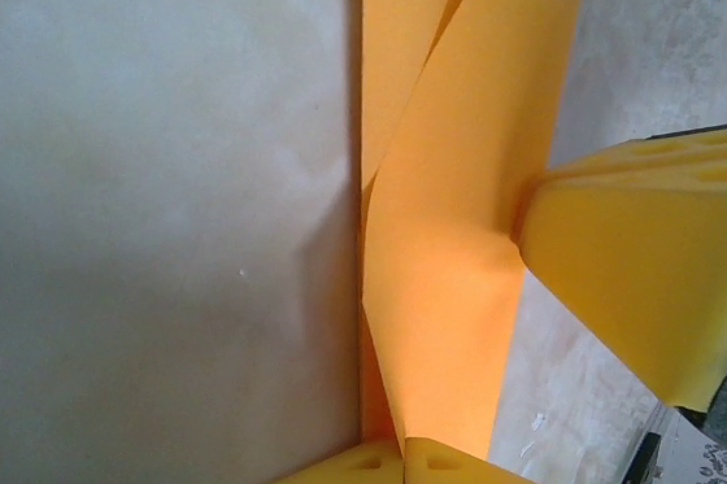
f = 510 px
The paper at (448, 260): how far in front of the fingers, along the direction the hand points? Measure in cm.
1.7 centimetres from the fingertips.
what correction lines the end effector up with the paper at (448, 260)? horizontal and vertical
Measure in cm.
That's 0.8 centimetres to the right and 3.3 centimetres up.
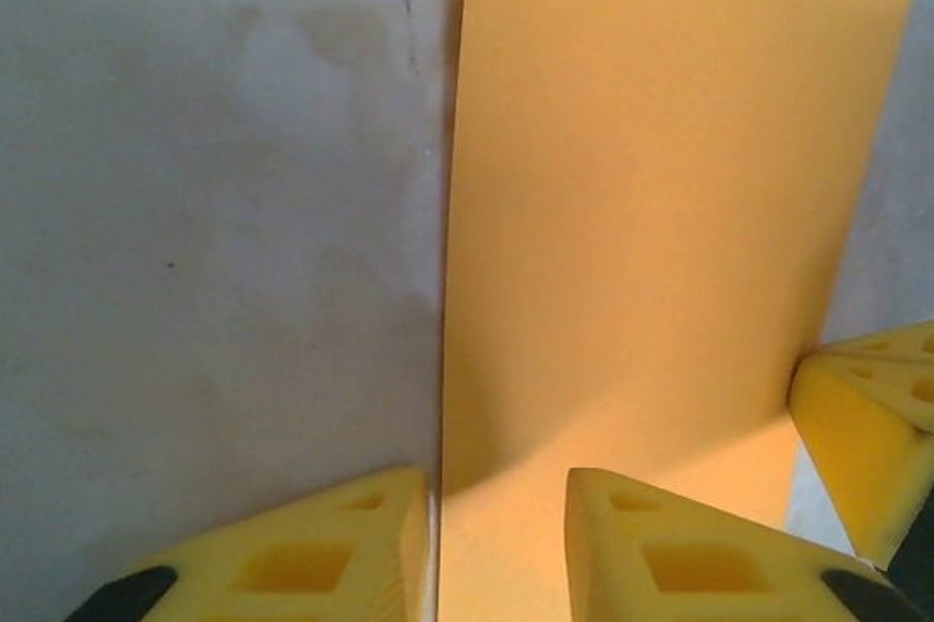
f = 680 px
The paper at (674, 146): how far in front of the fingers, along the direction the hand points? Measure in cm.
3.4 centimetres from the fingertips.
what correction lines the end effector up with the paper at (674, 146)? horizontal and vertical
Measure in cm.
That's 2.8 centimetres to the right and 4.1 centimetres up.
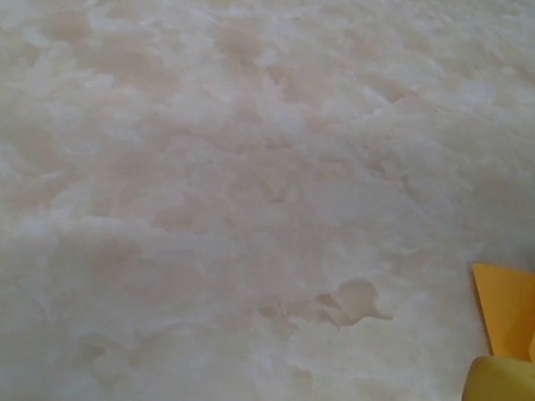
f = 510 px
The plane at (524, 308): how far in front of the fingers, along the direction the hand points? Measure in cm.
17.9 centimetres from the fingertips.
